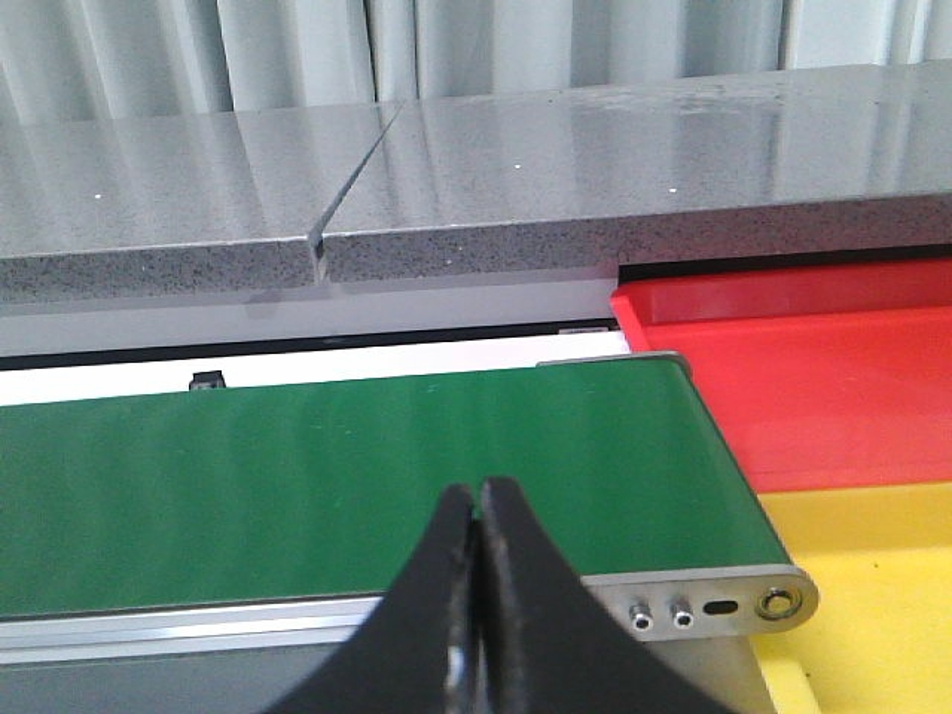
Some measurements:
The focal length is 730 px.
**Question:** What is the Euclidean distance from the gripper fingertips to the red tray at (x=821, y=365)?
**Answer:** My estimate: 44.4 centimetres.

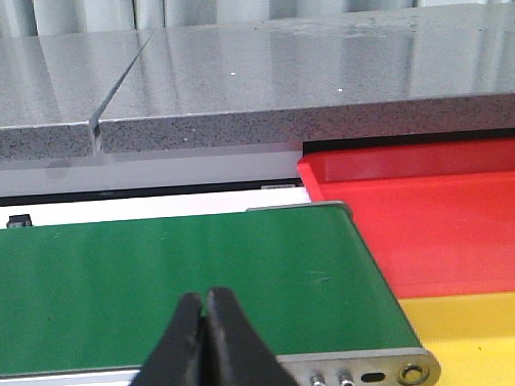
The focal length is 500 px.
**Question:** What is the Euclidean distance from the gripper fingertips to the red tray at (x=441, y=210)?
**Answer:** My estimate: 44.4 centimetres.

